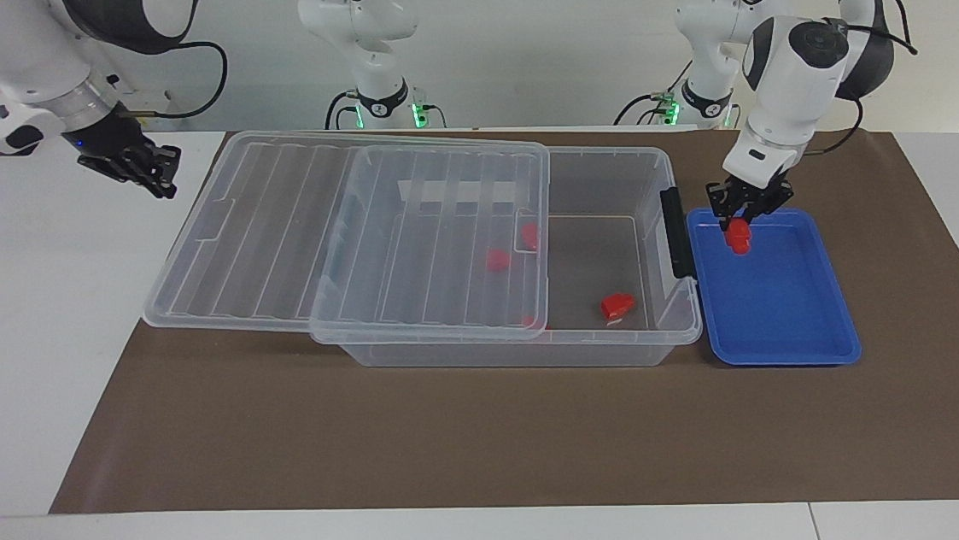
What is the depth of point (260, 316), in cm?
75.8
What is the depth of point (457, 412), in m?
0.86
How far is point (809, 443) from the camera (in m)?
0.84
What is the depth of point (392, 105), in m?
1.28
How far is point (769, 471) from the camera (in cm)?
81.8
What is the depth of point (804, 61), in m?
0.61
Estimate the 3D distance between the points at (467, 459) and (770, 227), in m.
0.74
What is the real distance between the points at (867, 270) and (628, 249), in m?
0.47
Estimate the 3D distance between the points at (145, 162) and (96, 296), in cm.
44.9
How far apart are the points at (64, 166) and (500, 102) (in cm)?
125.2
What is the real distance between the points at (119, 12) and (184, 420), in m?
0.63
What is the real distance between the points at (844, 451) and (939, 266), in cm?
47.1
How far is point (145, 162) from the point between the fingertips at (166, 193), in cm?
9.2
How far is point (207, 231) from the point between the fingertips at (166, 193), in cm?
9.2
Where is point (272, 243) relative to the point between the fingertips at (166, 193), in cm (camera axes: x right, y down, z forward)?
13.5, 7.6, 4.5
